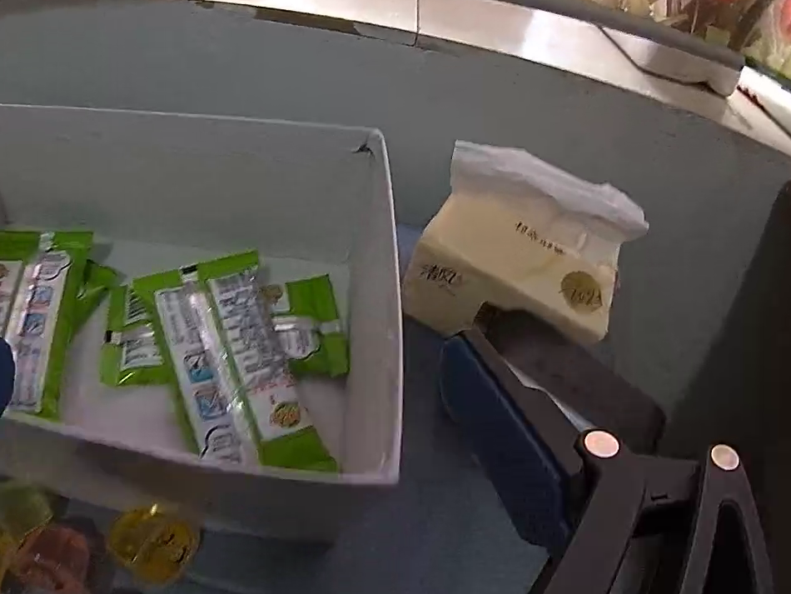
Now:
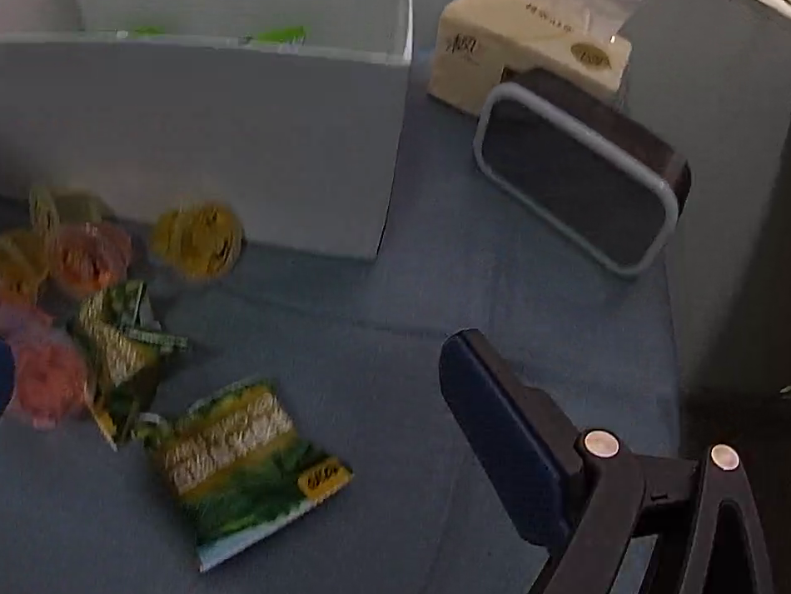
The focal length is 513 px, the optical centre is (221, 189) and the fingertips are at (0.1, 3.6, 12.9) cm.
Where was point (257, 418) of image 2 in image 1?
out of view
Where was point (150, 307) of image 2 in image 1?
out of view
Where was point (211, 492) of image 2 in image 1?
out of view
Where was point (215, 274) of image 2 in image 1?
[176, 573]
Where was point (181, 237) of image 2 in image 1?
[140, 556]
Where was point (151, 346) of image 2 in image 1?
out of view
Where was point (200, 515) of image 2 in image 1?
out of view
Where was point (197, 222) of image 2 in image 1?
[155, 544]
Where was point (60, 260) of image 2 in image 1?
[20, 569]
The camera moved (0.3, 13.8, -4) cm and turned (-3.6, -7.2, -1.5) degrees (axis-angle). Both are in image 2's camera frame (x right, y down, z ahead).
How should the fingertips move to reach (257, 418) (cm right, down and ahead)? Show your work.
In image 1: out of view, so can't triangulate
Depth by eye ≈ 19.0 cm
Right of the camera ≈ 1.4 cm
Down from the camera ≈ 9.1 cm
From the fingertips = (right, down, depth) - fingertips = (1.4, 9.1, 19.0) - (0.1, 3.6, 12.9) = (1.3, 5.5, 6.1) cm
Would the fingertips close on that exact spot? no
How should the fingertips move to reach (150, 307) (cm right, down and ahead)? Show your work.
In image 1: out of view, so can't triangulate
Depth by eye ≈ 23.7 cm
Right of the camera ≈ -3.4 cm
Down from the camera ≈ 5.6 cm
From the fingertips = (right, down, depth) - fingertips = (-3.4, 5.6, 23.7) - (0.1, 3.6, 12.9) = (-3.5, 2.0, 10.8) cm
Would the fingertips close on that exact spot? no
